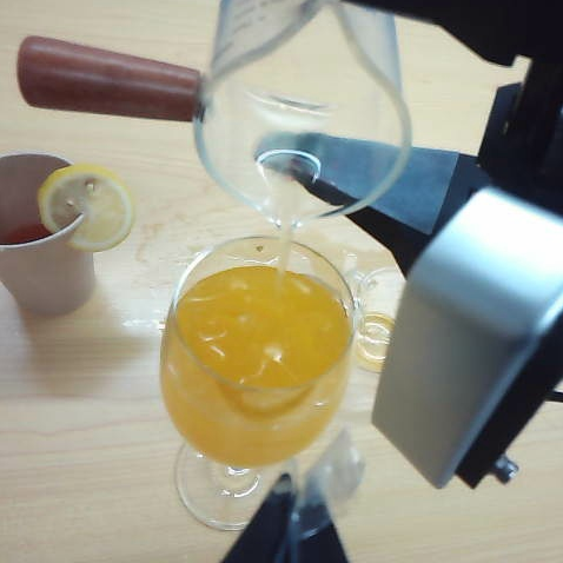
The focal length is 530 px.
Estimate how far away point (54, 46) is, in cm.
14.0
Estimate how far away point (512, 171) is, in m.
0.143
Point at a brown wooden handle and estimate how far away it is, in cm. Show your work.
Position in the image: (107, 78)
Edges: (103, 113), (111, 52)
Size in the image = √((111 - 103)² + (113 - 52)²) = 62 px
Physical size ≈ 1.6 cm
Distance from the camera = focal length · physical size / size in the image = 530 · 1.6 / 62 = 13.7 cm
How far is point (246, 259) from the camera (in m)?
0.209
